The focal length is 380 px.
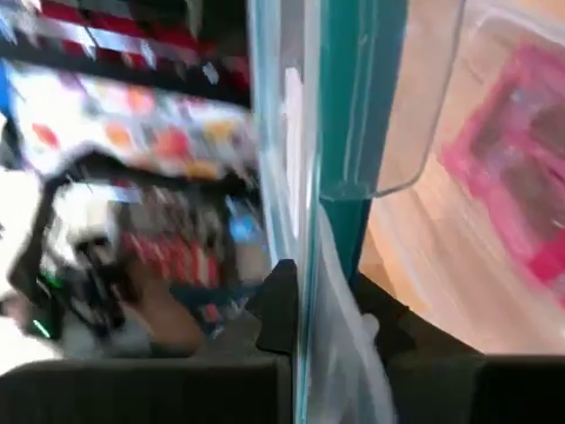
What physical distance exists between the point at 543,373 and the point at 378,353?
0.029 metres

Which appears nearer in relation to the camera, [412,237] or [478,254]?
[478,254]

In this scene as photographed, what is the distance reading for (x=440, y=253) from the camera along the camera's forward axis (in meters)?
0.358

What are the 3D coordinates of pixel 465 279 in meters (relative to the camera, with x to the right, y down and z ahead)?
(0.156, 0.058, 0.327)

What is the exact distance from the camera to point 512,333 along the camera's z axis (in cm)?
27.8

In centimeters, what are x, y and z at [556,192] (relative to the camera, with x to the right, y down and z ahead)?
(18.5, -1.3, 25.9)

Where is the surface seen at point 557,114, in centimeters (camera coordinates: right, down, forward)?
(19.0, -6.7, 26.5)

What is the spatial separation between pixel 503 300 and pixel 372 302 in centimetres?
26.3

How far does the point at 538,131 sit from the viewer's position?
0.277 meters

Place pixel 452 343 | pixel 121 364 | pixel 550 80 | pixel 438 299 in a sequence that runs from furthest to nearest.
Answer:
1. pixel 438 299
2. pixel 550 80
3. pixel 452 343
4. pixel 121 364

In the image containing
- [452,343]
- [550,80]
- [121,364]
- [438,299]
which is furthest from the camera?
[438,299]

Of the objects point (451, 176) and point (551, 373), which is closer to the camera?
point (551, 373)

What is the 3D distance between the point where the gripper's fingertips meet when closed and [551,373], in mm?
76

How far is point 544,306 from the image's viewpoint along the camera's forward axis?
0.258 meters

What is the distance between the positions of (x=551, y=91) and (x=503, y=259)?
126 mm

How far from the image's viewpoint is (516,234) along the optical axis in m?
0.285

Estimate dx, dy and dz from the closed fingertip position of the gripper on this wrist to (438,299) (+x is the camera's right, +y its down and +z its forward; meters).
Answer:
(0.135, 0.062, 0.246)

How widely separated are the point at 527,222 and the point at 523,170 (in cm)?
3.9

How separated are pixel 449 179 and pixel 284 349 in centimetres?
34.1

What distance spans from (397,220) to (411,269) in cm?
6.0

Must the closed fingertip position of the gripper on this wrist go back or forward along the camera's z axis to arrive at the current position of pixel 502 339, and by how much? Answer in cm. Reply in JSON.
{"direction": "forward", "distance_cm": 17.7}

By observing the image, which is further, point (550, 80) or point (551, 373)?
point (550, 80)

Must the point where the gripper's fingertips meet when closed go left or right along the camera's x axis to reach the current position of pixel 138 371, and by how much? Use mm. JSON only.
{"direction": "left", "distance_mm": 22}

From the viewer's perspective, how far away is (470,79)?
0.347 m

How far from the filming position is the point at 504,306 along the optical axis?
0.288 metres

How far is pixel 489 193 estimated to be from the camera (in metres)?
0.313

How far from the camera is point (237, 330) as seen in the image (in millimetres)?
66
